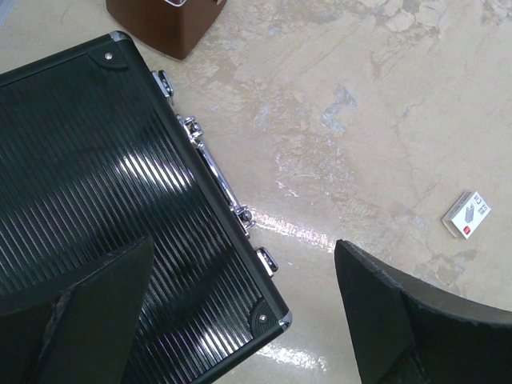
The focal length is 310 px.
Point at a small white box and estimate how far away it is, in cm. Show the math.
Position in the image: (465, 216)
Edges: (451, 232), (481, 197)
Apparent size = √((481 - 451)² + (232 - 197)²) = 46 px
Physical size ≈ 5.7 cm
Depth = focal length × physical size / apparent size = 310 × 5.7 / 46 = 38.4 cm
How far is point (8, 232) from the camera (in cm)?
22.6
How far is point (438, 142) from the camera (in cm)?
38.7
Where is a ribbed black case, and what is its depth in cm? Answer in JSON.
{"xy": [102, 168], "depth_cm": 24.5}
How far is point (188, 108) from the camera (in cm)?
32.8
